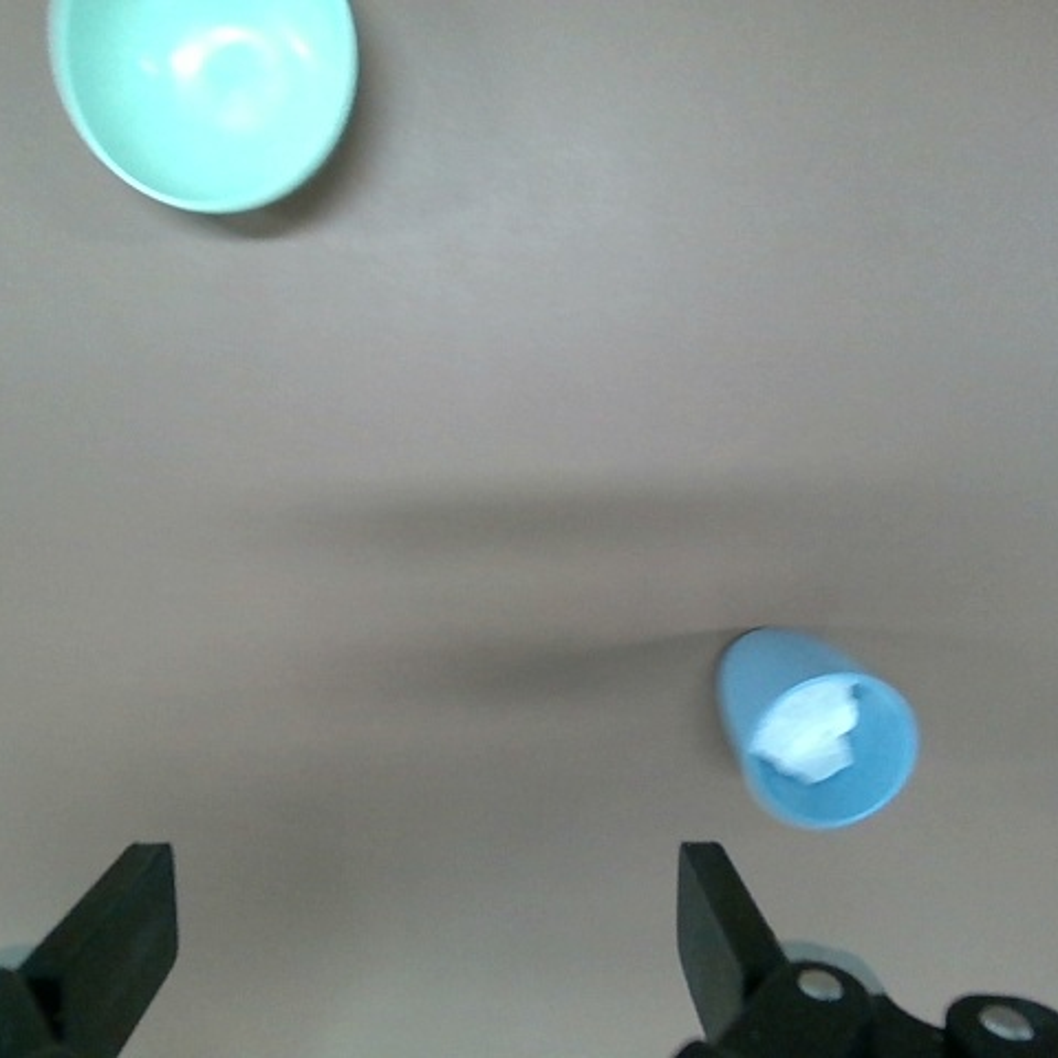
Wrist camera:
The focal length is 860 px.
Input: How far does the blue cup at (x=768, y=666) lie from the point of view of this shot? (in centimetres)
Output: 44.0 cm
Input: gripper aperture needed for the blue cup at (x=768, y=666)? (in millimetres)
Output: 80 mm
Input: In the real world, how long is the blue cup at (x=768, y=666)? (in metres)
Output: 0.112 m
